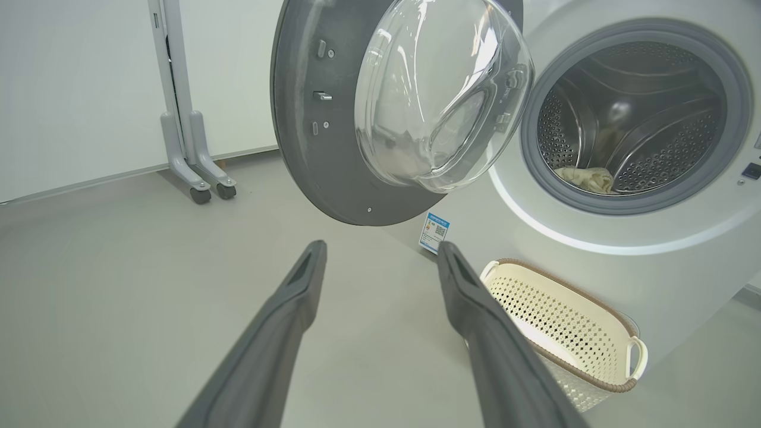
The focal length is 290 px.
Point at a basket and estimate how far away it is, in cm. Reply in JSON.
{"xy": [579, 334], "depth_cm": 62.0}
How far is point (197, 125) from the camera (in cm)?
95.9
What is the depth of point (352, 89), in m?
0.317
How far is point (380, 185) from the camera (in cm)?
43.4
